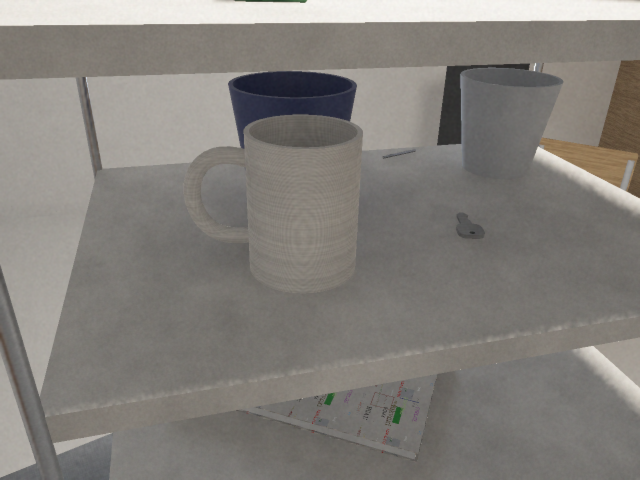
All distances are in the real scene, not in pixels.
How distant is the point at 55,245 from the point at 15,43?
3463 mm

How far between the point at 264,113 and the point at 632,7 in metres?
0.208

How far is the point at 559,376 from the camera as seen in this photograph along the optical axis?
0.481 m

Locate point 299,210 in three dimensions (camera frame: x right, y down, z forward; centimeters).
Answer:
(-1.1, -1.6, 28.9)

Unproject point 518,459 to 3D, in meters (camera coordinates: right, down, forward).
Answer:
(0.147, 0.162, 0.400)

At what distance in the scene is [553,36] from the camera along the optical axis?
0.684 feet

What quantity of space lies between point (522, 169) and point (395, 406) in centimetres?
23.4

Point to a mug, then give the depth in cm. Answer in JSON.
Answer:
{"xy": [291, 199], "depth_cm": 28.6}

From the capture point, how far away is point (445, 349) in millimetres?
271

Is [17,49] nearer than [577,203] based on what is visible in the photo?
Yes

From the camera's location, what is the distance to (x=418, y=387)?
45.0 centimetres

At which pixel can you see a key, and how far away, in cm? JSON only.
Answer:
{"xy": [468, 228], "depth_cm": 38.6}

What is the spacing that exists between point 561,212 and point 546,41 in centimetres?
24.1

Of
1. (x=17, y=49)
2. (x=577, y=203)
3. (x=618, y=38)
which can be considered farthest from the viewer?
(x=577, y=203)

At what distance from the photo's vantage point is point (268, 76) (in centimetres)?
40.6

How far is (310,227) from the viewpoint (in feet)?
0.965

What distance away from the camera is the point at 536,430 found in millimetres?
425

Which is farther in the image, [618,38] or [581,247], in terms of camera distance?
[581,247]

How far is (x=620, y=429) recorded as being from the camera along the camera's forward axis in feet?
1.403
